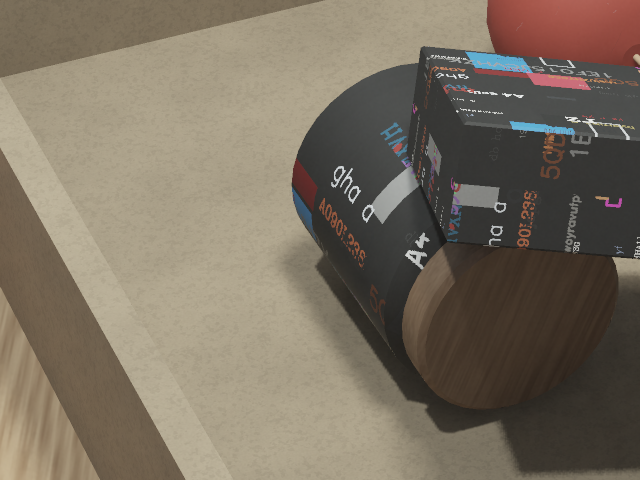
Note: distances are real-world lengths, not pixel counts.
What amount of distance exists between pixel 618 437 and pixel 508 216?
11.8 centimetres

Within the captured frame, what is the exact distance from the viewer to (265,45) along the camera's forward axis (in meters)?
0.98

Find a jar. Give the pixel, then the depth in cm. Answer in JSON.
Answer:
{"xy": [430, 284], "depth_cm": 75.8}

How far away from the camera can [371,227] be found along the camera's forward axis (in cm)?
78.3

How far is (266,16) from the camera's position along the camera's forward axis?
3.257 ft

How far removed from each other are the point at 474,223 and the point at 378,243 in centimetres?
8.2

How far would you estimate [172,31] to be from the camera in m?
0.98

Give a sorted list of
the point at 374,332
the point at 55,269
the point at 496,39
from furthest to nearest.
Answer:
1. the point at 496,39
2. the point at 374,332
3. the point at 55,269

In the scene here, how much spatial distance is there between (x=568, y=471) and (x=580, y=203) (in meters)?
0.11

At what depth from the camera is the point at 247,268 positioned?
862 millimetres

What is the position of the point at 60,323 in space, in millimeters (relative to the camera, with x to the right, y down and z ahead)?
(-81, 26, 778)

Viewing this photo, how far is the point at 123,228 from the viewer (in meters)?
0.88

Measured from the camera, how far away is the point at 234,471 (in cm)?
77.9

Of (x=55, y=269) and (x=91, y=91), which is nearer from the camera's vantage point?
(x=55, y=269)

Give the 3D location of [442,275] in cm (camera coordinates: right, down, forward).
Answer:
(3.7, 1.1, 75.5)

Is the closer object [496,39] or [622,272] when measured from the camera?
[622,272]

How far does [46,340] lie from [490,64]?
0.562 ft

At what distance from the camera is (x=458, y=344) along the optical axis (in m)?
0.77
